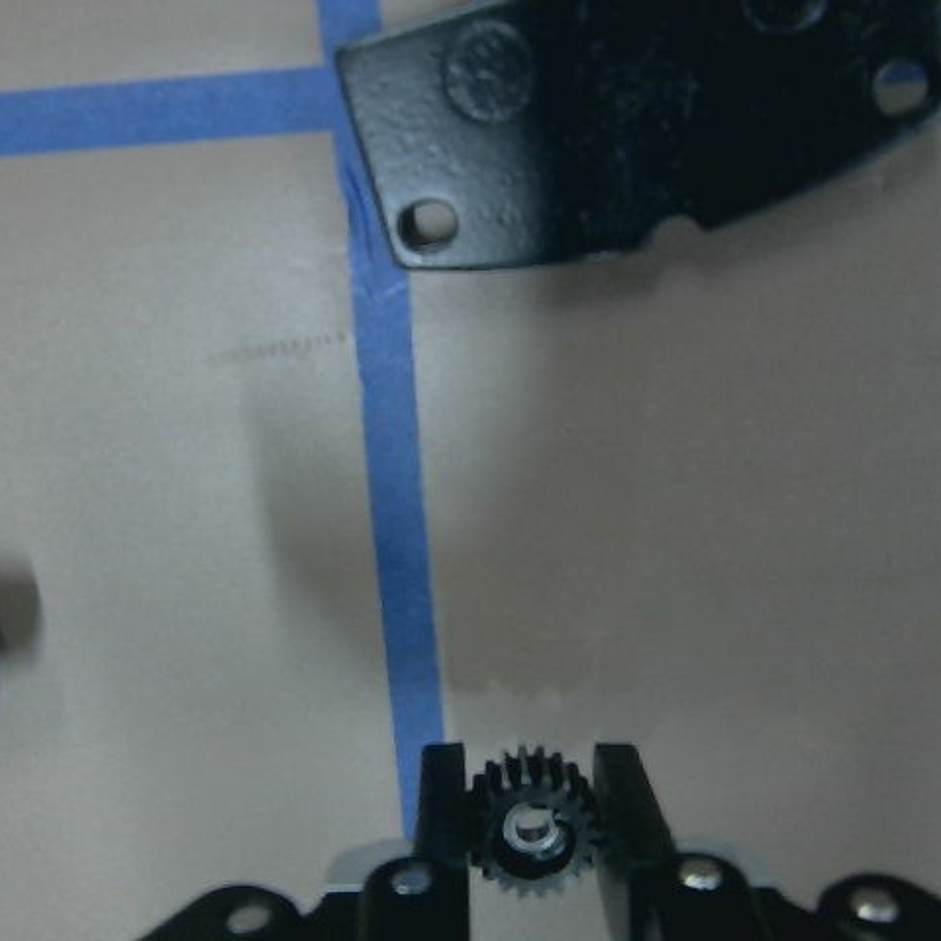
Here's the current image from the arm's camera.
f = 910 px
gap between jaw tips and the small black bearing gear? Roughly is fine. approx 10 mm
